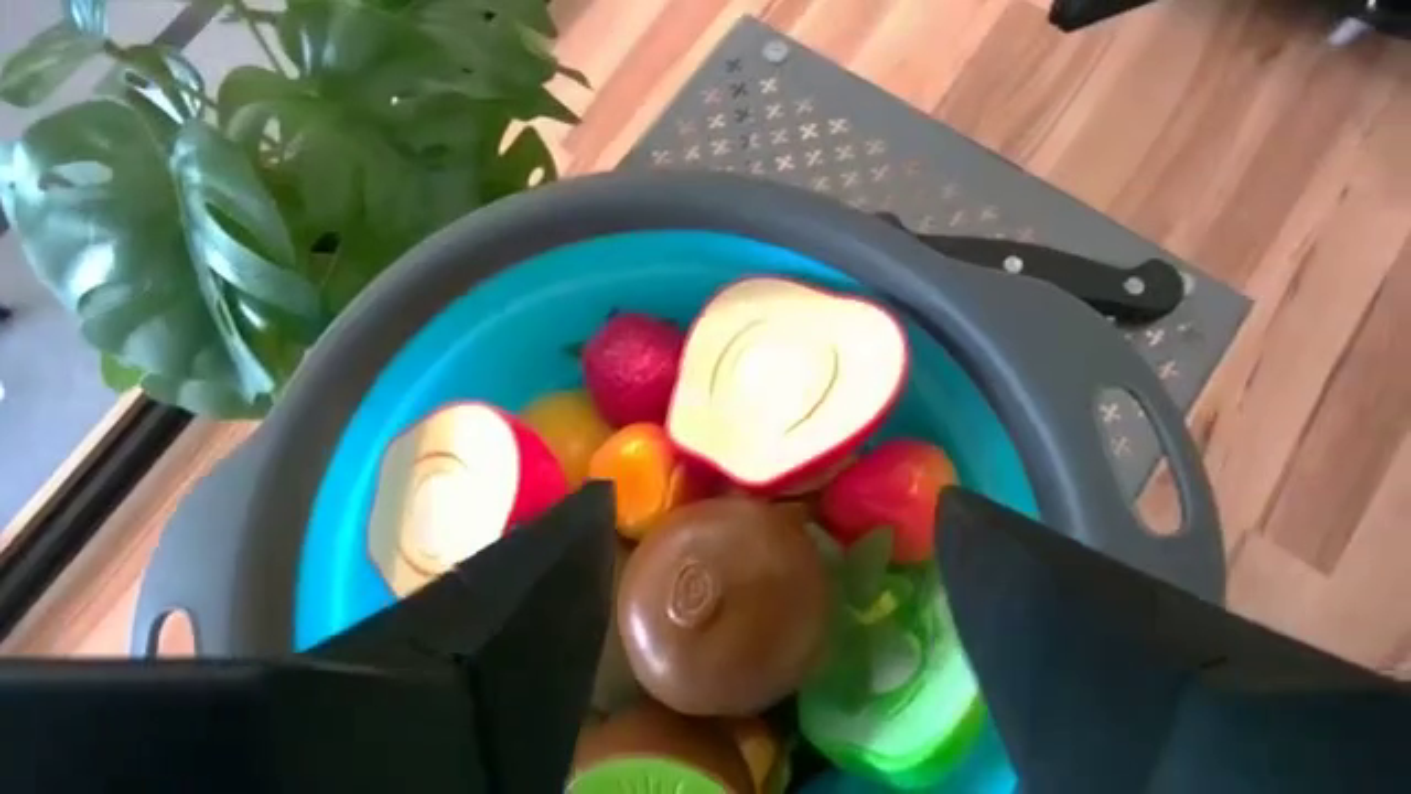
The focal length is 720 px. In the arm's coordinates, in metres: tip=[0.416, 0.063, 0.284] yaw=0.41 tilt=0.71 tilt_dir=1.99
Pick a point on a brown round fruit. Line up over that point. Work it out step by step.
Brown round fruit: pixel (722, 596)
Spot straight below the gripper: (759, 567)
Offset right in the picture ≈ -0.008 m
Offset up in the picture ≈ -0.005 m
Picture right, in the arm's axes = (cos(yaw), sin(yaw)) = (cos(0.41), sin(0.41)) = (0.917, 0.399)
Picture up, in the arm's axes = (-sin(yaw), cos(yaw)) = (-0.399, 0.917)
Move = offset right × picture right + offset up × picture up = -0.008 × (0.917, 0.399) + (-0.005) × (-0.399, 0.917) = (-0.005, -0.008) m
Target = tip + move = (0.416, 0.063) + (-0.005, -0.008) = (0.411, 0.055) m
Distance to move = √((-0.005)² + (-0.008)²) = 0.009 m
Lined up before moving (within 0.02 m)? 0.009 < 0.02, so yes
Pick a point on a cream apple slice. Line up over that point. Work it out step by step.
Cream apple slice: pixel (790, 378)
Spot straight below the gripper: (759, 567)
Offset right in the picture ≈ 0.009 m
Offset up in the picture ≈ 0.046 m
Picture right, in the arm's axes = (cos(yaw), sin(yaw)) = (cos(0.41), sin(0.41)) = (0.917, 0.399)
Picture up, in the arm's axes = (-sin(yaw), cos(yaw)) = (-0.399, 0.917)
Move = offset right × picture right + offset up × picture up = 0.009 × (0.917, 0.399) + 0.046 × (-0.399, 0.917) = (-0.010, 0.046) m
Target = tip + move = (0.416, 0.063) + (-0.010, 0.046) = (0.406, 0.109) m
Distance to move = √((-0.010)² + 0.046²) = 0.047 m
Lined up before moving (within 0.02 m)? 0.047 ≥ 0.02, so no
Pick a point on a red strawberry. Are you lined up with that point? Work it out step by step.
Red strawberry: pixel (633, 345)
Spot straight below the gripper: (759, 567)
Offset right in the picture ≈ -0.031 m
Offset up in the picture ≈ 0.062 m
Picture right, in the arm's axes = (cos(yaw), sin(yaw)) = (cos(0.41), sin(0.41)) = (0.917, 0.399)
Picture up, in the arm's axes = (-sin(yaw), cos(yaw)) = (-0.399, 0.917)
Move = offset right × picture right + offset up × picture up = -0.031 × (0.917, 0.399) + 0.062 × (-0.399, 0.917) = (-0.053, 0.044) m
Target = tip + move = (0.416, 0.063) + (-0.053, 0.044) = (0.363, 0.107) m
Distance to move = √((-0.053)² + 0.044²) = 0.069 m
Lined up (within 0.02 m)? 0.069 ≥ 0.02, so no
